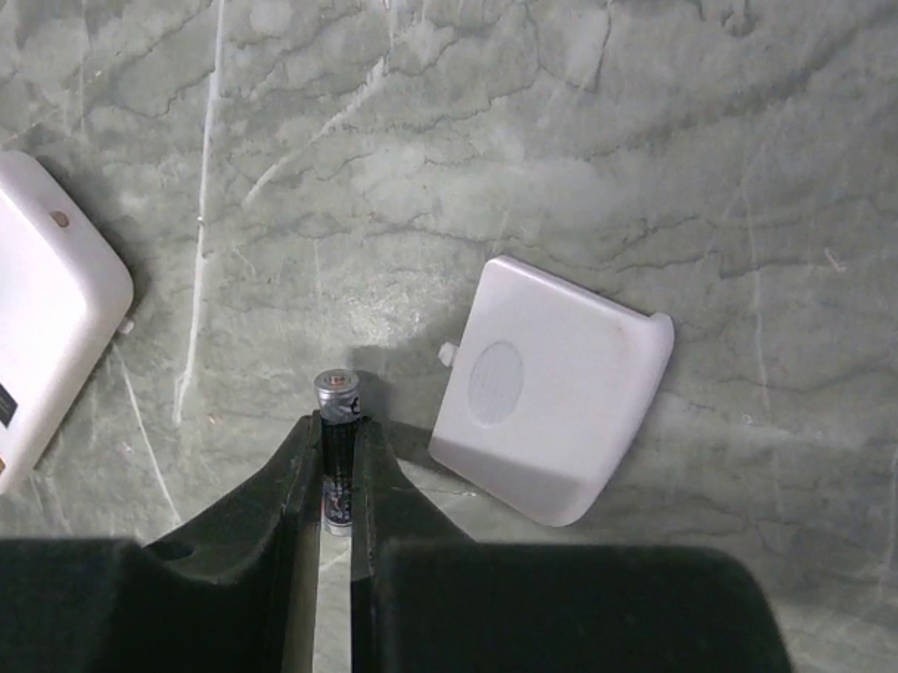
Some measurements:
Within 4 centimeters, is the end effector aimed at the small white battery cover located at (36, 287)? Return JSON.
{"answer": false}

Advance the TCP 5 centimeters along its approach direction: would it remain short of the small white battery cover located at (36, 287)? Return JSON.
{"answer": false}

